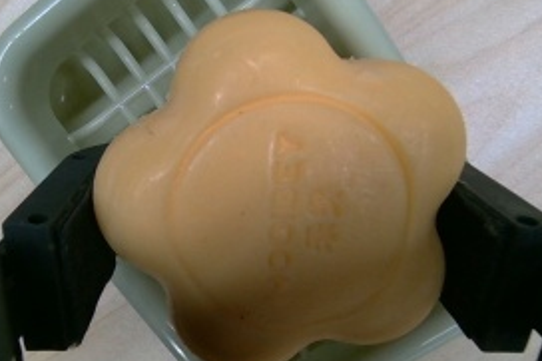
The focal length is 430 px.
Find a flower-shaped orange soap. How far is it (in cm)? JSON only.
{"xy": [273, 186], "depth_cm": 6.8}
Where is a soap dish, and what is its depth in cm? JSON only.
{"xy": [86, 52], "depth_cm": 10.8}
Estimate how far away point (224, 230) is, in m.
0.070
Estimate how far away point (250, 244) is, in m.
0.071
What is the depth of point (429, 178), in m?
0.073
